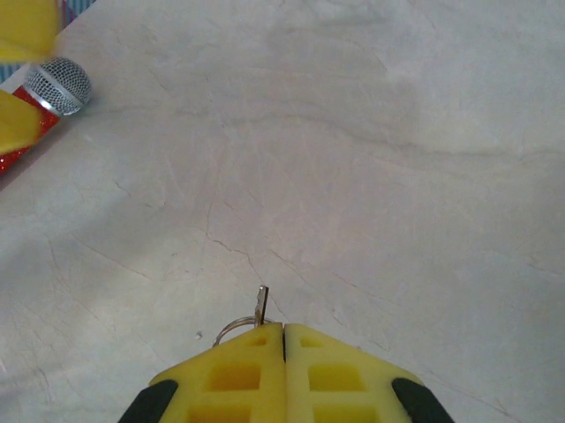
How far from the camera would you say the small silver-headed microphone at pixel [56, 85] is, in centimeters?
29.5 cm

Compute the depth of the spot at [230, 253] in camera coordinates. Measure in centimeters.
24.0 cm

Compute the depth of the spot at [154, 82] in camera coordinates. Measure in centimeters.
32.9 cm

How far is the spot at [196, 241] from where the picture was taken, in centimeters?
25.0 cm

How far does the camera sit from the spot at [68, 352], in centimeters?
23.8 cm

Please report the distance between the lens and the spot at [169, 241]. Measure in centimeters.
25.5 cm

So how far away from us is the spot at [75, 369] in this picture, in centimeters?
23.2 cm

